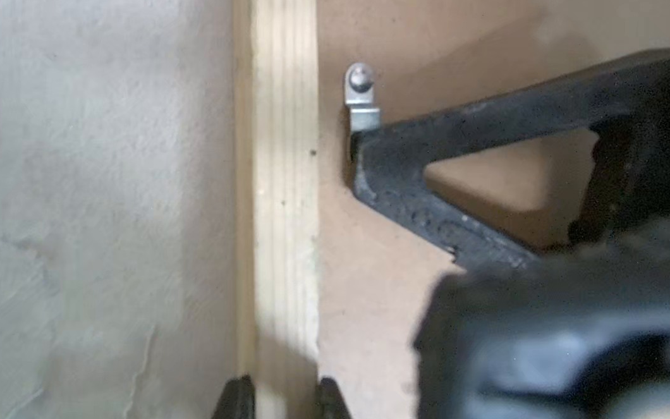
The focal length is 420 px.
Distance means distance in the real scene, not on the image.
> How far does pixel 142,286 sit from pixel 263,390? Reply in plain English.
Best guess: 0.036 m.
> what depth is pixel 186,169 at
Reply in plain English.
Somewhere near 0.097 m.
> How far are pixel 55,376 and pixel 241,348 from each other? Reply in plain English.
They're about 0.042 m apart.
> Camera distance of pixel 55,376? Reply in plain English.
About 0.094 m.
> Are the camera and pixel 176,361 less than 0.046 m apart?
no
> What's the depth to pixel 241,348? Reply in plain English.
0.106 m from the camera.
> How far is pixel 263,390 from where the picture was taken? Reply in plain English.
0.091 m or so.
